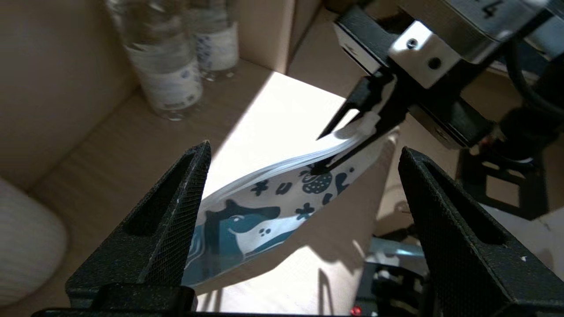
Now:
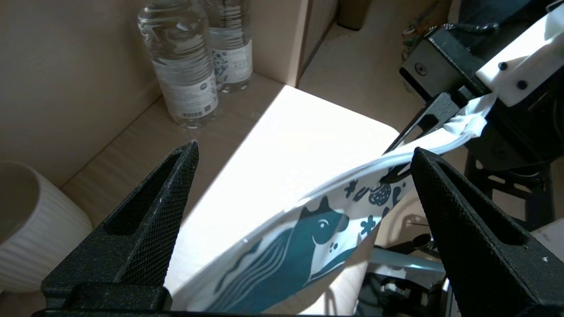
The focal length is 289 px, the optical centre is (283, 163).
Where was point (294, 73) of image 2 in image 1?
[283, 59]
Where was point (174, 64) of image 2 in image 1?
[151, 51]
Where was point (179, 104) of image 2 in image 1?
[160, 94]
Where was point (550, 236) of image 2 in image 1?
[551, 226]
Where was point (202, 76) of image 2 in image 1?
[183, 62]
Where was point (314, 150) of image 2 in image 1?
[306, 141]
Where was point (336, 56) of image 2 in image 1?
[325, 41]
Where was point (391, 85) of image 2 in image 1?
hidden
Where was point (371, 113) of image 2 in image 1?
hidden
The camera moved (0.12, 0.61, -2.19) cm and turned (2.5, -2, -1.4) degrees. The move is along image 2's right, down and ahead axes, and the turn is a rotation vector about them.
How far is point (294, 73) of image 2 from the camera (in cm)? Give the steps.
Same point in image 1: (283, 59)
Lens distortion: small
Corrected for the turn = (283, 59) rotated by (-2.5, 2, 1.4) degrees = (295, 73)
Disparity in x = 295 − 294 = 1 px, too small to triangulate
Depth ≈ 43.1 cm
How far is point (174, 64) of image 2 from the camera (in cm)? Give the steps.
Same point in image 1: (151, 51)
Lens distortion: small
Corrected for the turn = (151, 51) rotated by (-2.5, 2, 1.4) degrees = (167, 64)
Disparity in x = 167 − 174 = -7 px, too small to triangulate
Depth ≈ 31.2 cm
